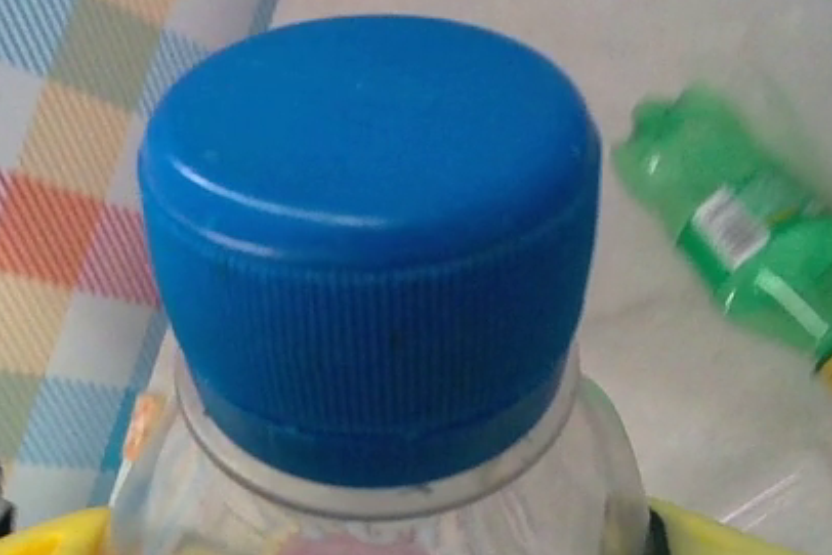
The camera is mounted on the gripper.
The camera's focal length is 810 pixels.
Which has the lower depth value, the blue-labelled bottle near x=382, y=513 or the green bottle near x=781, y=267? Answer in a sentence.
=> It's the blue-labelled bottle.
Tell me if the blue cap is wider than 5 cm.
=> No
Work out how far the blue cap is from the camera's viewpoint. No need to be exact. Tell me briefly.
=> Looks like 6 cm.
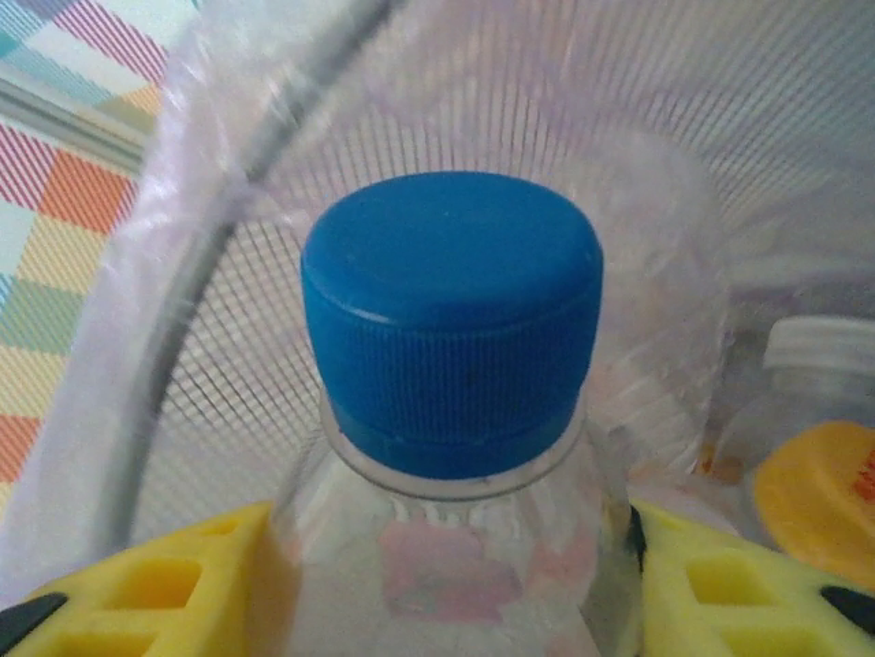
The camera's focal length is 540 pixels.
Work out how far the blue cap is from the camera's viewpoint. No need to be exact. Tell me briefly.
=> Looks like 6 cm.
